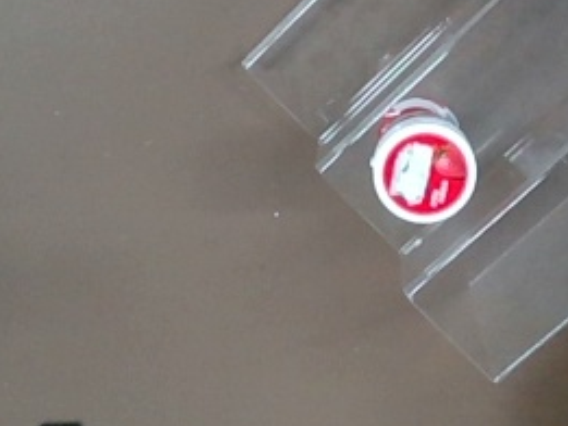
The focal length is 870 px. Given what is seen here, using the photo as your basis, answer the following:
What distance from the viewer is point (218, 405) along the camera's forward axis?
68.6 centimetres

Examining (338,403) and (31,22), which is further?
(338,403)

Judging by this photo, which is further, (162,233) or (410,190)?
(162,233)

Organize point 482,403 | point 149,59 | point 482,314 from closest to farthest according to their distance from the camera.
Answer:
point 482,314 → point 149,59 → point 482,403

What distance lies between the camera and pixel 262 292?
65.0 centimetres

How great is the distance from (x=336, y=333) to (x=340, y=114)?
168 mm

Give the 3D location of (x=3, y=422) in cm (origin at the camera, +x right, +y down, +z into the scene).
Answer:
(-21.1, 15.8, 71.2)

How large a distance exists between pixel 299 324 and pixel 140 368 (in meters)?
0.13

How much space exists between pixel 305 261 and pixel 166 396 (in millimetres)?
154

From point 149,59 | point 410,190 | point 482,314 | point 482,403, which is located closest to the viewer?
point 410,190

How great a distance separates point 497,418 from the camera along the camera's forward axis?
2.179 ft

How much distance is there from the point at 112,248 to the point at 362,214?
0.18 m

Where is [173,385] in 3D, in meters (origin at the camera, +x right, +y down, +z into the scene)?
(-0.082, 0.130, 0.684)

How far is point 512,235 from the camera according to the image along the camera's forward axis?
22.09 inches

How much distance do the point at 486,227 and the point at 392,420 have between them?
19.4cm

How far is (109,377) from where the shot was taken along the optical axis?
2.253 feet

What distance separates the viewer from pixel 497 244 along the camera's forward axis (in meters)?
0.57

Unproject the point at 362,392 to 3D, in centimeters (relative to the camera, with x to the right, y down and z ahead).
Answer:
(6.0, 13.6, 66.7)

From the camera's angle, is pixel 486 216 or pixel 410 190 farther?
pixel 486 216

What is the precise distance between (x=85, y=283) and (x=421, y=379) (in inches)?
10.16

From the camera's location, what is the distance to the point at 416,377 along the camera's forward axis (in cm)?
65.8

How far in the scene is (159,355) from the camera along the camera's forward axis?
2.222 ft

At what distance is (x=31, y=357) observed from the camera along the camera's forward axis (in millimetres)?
689
